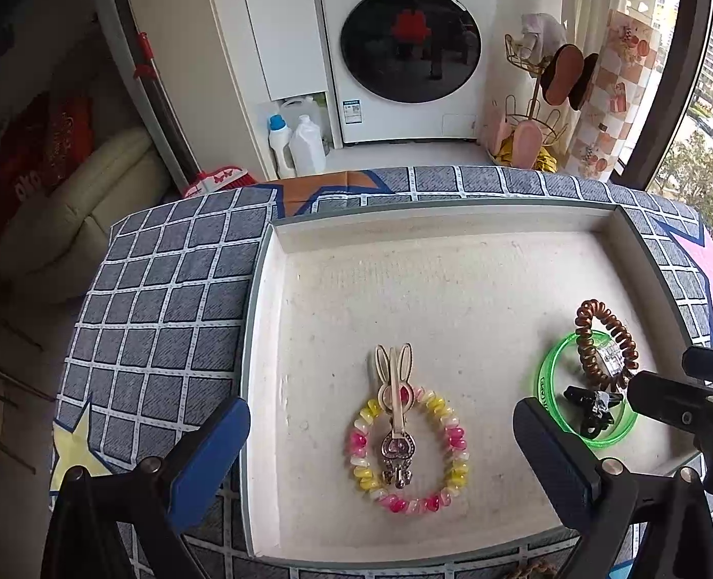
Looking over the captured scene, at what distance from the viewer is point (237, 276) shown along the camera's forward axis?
0.243 meters

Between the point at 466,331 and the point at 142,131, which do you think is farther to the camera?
the point at 142,131

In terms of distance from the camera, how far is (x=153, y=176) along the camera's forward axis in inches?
38.29

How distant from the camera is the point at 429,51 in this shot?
0.870m

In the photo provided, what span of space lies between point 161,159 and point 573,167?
148.4cm

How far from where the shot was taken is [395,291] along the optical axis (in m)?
0.212

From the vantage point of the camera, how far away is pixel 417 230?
228mm

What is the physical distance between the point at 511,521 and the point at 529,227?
21.3cm

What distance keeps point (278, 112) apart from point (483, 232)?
1221mm

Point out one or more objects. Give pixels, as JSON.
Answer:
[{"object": "beaded bracelet", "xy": [456, 444]}]

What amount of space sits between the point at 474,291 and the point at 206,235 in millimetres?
239

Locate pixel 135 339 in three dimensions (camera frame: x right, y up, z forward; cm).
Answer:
(-19.4, -3.9, 22.3)

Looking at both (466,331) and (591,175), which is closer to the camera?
(466,331)

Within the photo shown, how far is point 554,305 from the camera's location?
18.9 cm

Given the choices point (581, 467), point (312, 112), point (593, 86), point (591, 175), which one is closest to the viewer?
point (581, 467)

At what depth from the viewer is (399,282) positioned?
215 millimetres

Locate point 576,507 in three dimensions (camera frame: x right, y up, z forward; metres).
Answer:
(0.053, -0.053, 0.049)

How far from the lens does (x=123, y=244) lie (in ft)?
0.964
